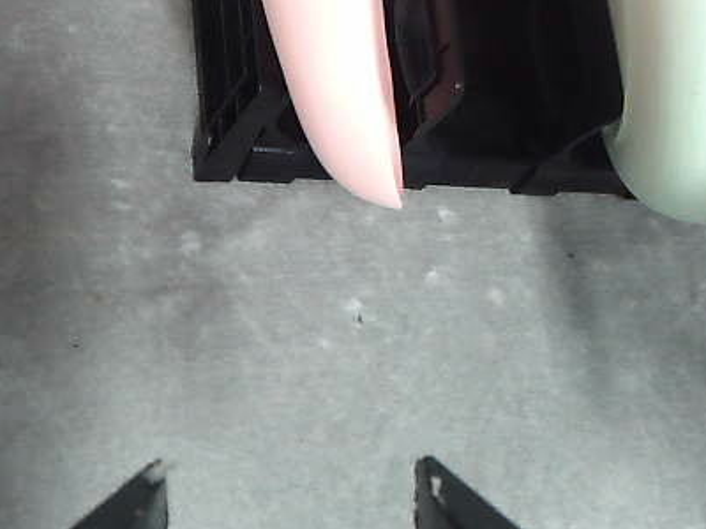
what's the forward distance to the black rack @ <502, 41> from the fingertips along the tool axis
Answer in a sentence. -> The along-axis distance from the fingertips to the black rack @ <502, 41> works out to 0.301 metres.
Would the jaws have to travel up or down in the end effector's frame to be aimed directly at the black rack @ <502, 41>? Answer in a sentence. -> In the end effector's frame, pointing straight at the black rack @ <502, 41> requires the gripper to move up.
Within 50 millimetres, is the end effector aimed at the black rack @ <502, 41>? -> No.
